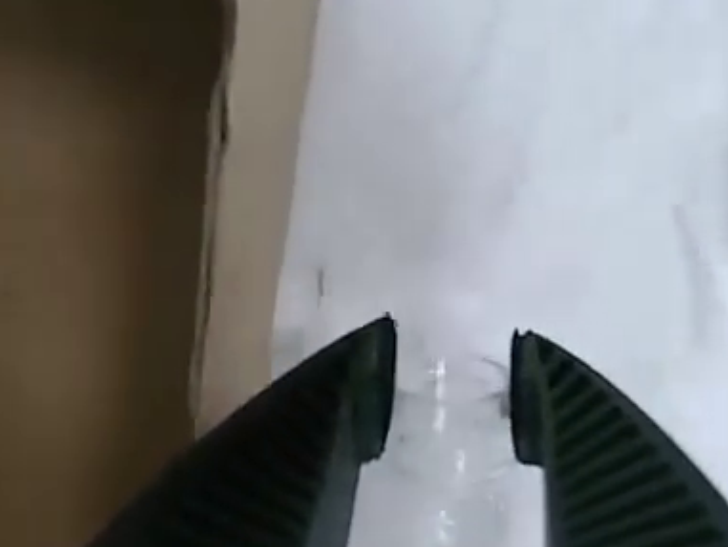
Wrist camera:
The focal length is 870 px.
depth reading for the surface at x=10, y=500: 17.1 cm.
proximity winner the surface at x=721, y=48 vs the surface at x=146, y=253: The surface at x=721, y=48.
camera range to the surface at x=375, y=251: 15.2 cm.
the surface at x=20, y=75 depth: 15.3 cm.
